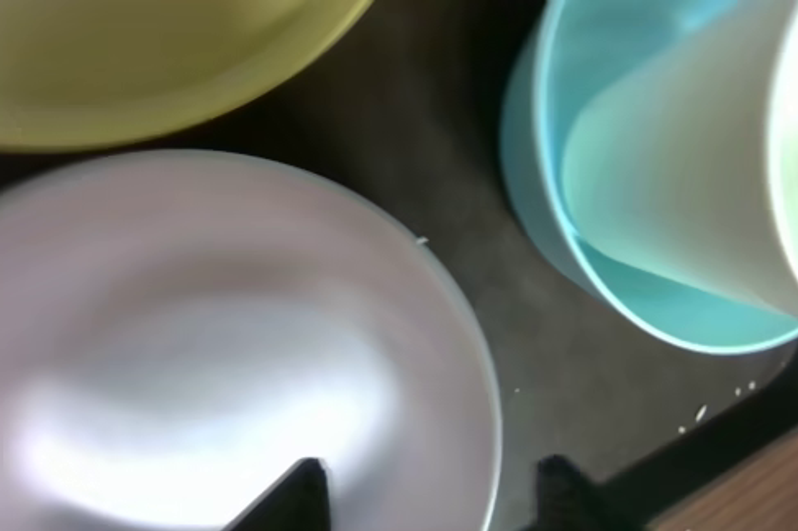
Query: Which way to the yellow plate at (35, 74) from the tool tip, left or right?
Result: Left
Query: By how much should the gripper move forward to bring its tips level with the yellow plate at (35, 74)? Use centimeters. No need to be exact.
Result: 6 cm
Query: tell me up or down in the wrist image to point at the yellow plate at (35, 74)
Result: Up
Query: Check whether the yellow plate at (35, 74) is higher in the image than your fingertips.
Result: Yes
